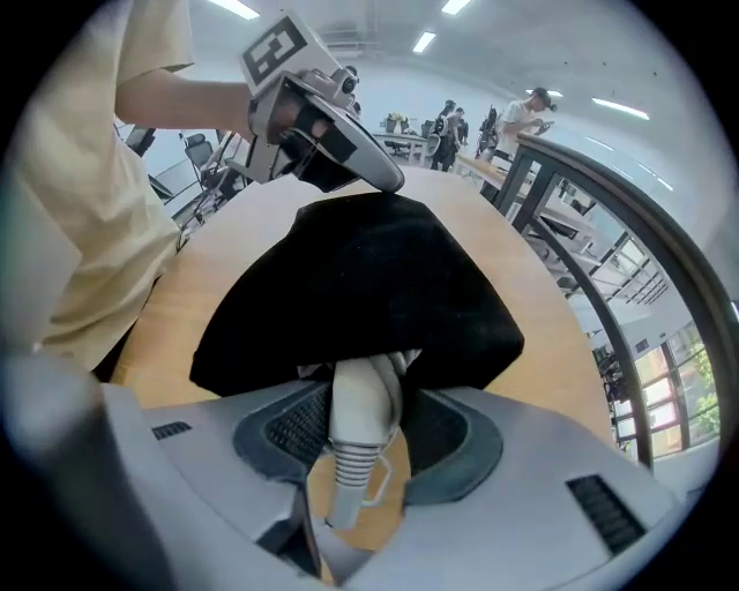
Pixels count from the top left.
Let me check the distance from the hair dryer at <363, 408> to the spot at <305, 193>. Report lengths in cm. Around 46.7 cm.
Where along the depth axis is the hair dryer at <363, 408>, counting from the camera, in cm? Approximately 8.8 cm.
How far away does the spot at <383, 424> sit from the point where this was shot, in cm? Estimated at 8.6 cm.
